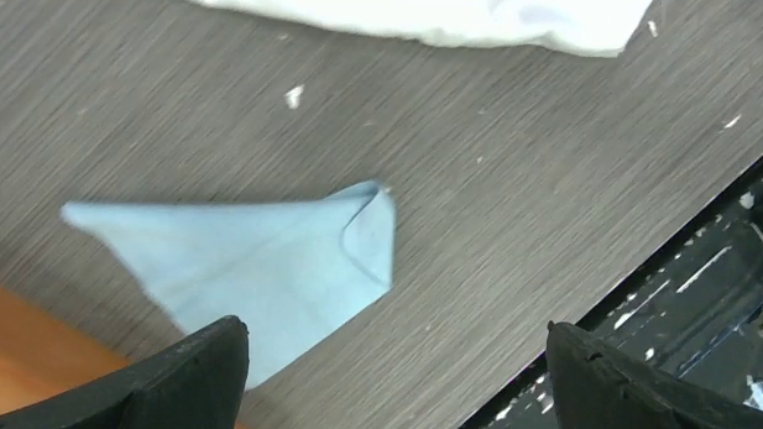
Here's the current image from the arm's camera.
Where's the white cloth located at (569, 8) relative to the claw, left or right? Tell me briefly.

The white cloth located at (569, 8)? right.

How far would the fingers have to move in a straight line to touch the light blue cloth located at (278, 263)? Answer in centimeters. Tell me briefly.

approx 13.6 centimetres

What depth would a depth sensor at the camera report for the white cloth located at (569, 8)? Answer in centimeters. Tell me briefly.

Approximately 26.0 centimetres.

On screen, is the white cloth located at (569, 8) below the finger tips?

No.

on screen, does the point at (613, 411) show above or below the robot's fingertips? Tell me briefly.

In the photo, the point at (613, 411) is below the robot's fingertips.

